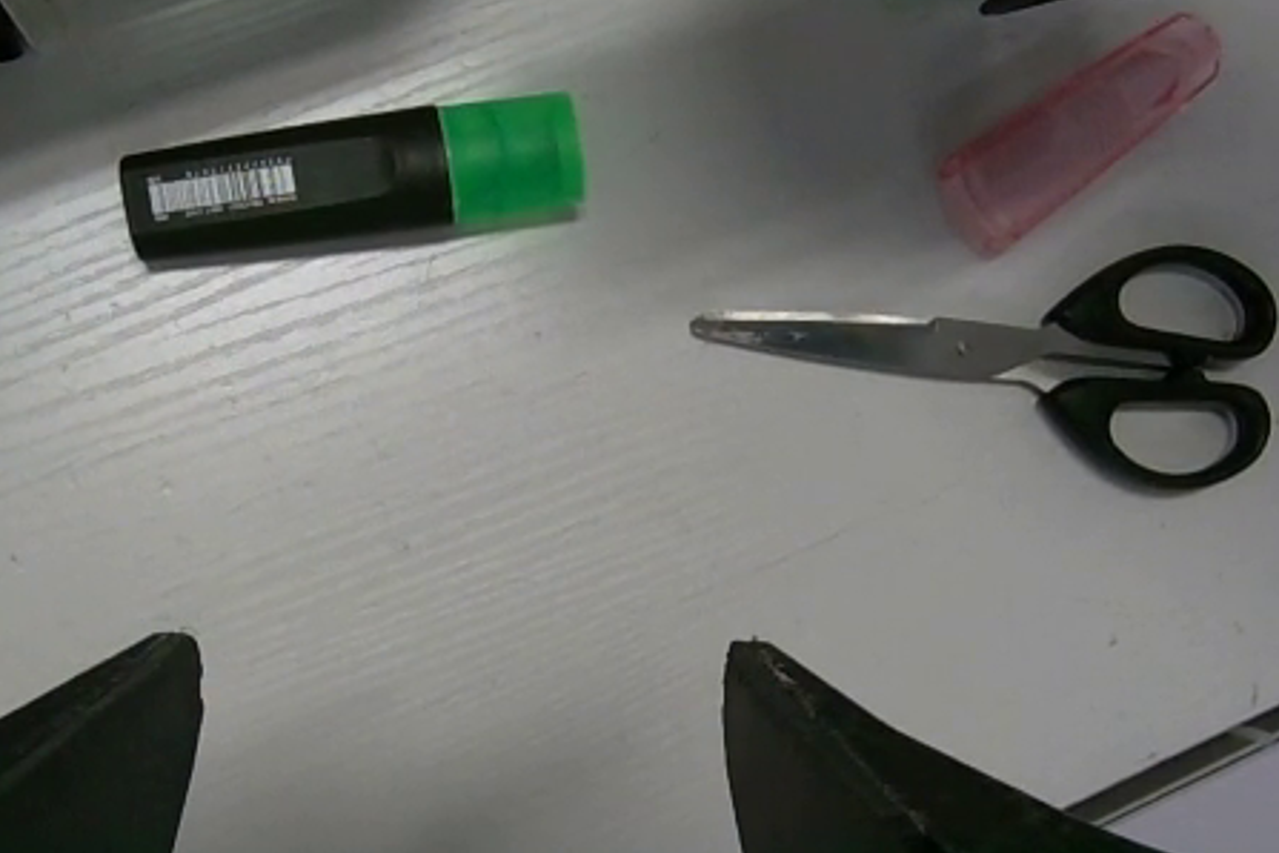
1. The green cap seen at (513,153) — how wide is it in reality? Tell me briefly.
It's about 0.030 meters across.
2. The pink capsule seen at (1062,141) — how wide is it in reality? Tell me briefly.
It's about 0.024 meters across.
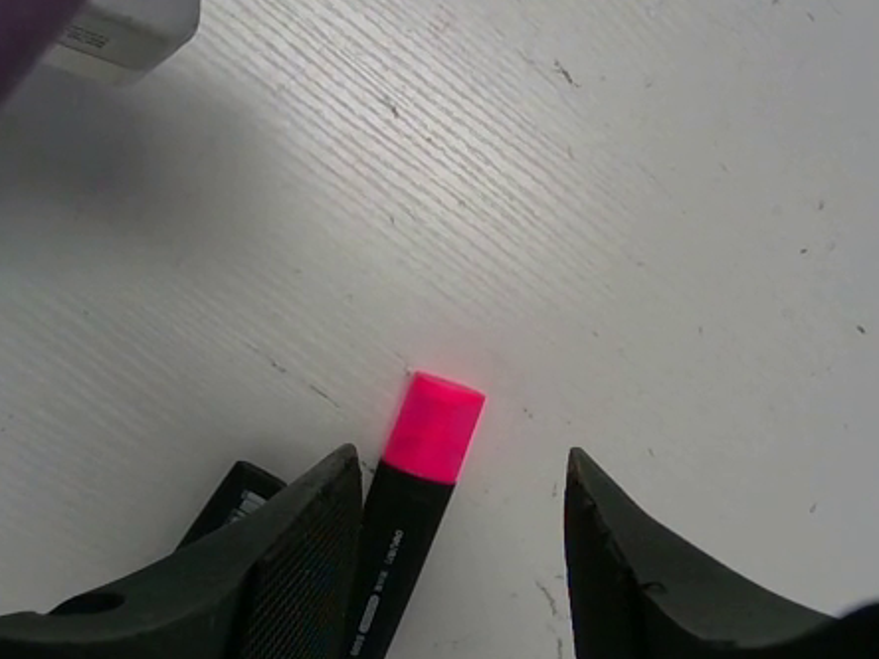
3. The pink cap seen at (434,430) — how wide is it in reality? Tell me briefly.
It's about 0.026 meters across.
